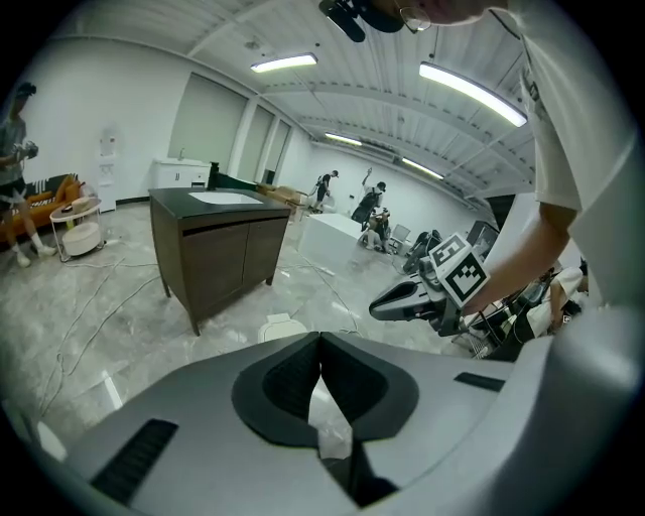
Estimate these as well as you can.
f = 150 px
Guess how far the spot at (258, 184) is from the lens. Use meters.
3.503 meters.

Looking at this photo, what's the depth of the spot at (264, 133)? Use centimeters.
331.0 centimeters.

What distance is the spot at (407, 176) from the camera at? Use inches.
157.3 inches.

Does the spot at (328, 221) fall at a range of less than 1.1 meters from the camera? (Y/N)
N.

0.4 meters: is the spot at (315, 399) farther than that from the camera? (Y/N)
Y.

